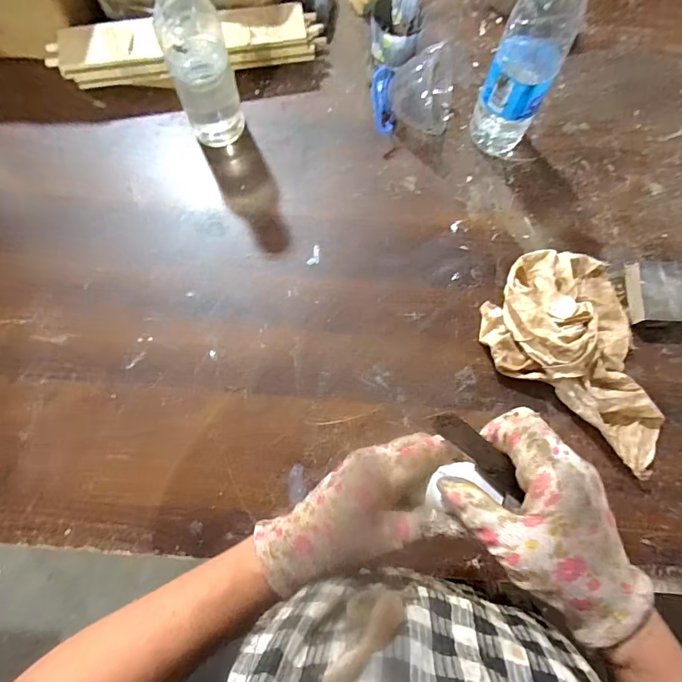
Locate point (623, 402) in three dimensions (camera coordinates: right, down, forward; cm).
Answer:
(29.4, 6.6, 45.7)

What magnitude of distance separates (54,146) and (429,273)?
1.561ft

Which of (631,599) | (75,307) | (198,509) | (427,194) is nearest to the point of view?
(631,599)

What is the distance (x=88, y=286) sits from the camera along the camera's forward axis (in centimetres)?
49.3

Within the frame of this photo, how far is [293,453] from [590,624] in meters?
0.293

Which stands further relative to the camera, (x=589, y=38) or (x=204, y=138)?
(x=589, y=38)

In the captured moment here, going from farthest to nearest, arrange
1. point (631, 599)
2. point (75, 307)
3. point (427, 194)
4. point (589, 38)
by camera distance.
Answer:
point (589, 38)
point (427, 194)
point (75, 307)
point (631, 599)

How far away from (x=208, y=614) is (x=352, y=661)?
0.409 feet

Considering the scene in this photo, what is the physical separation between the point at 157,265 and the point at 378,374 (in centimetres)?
28.0

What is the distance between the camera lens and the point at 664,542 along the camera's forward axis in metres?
0.443

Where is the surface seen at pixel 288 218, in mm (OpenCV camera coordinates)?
(-63, -142, 523)

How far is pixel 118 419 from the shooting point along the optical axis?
45.3 centimetres

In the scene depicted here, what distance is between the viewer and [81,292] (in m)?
0.492

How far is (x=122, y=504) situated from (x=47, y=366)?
0.171 metres

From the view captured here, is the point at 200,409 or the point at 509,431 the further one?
the point at 200,409

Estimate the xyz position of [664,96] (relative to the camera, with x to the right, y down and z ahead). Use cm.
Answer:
(41.4, -31.0, 58.4)

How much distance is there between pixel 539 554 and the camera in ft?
0.768

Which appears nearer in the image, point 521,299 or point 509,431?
point 509,431

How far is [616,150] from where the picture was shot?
56.0 cm

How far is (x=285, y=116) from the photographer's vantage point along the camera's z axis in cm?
55.5

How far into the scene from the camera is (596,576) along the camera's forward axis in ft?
0.751

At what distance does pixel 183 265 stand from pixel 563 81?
53.3cm

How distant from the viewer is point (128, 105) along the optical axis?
1.827ft
